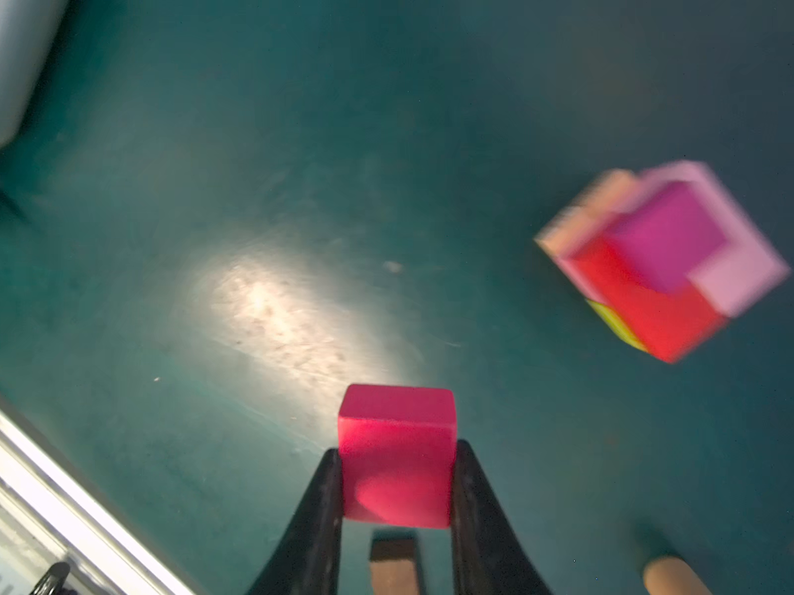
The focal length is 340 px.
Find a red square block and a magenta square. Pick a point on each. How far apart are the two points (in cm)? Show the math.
Red square block: pixel (396, 422), depth ≈ 7.9 cm
Magenta square: pixel (667, 236), depth ≈ 13.0 cm
Difference in the image plane ≈ 11.7 cm
Depth difference = 13.0 - 7.9 = 5.1 cm
Straight-line distance = √(difference in the image plane² + depth difference²) = √(11.7² + 5.1²) = 12.8 cm
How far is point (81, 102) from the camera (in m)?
0.197
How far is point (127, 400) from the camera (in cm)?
22.7
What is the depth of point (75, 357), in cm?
22.5
